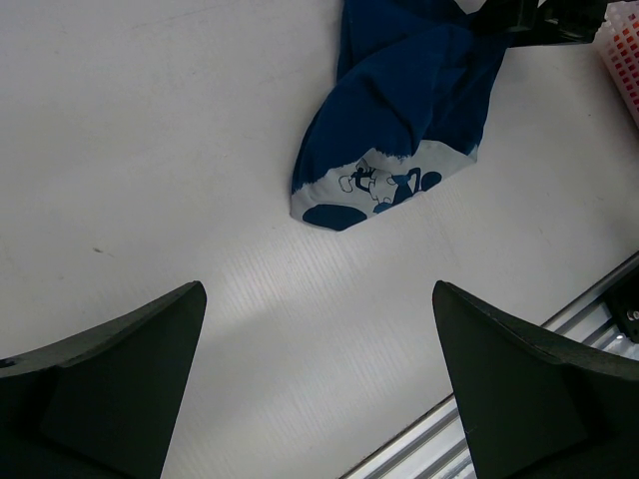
What is the direct line distance between the surface at column 84, row 396 and the shirt at column 389, row 110? Reply in plain English. The vector from the surface at column 84, row 396 to the shirt at column 389, row 110 has a length of 31 cm.
Estimate the depth separation of the surface at column 551, row 130 relative to the surface at column 66, row 212. Reply in plain English. Measured from the camera, the surface at column 551, row 130 sits behind the surface at column 66, row 212 by 17 cm.
What's the depth to the shirt at column 389, row 110? Reply in plain English. The estimated depth of the shirt at column 389, row 110 from the camera is 33 cm.
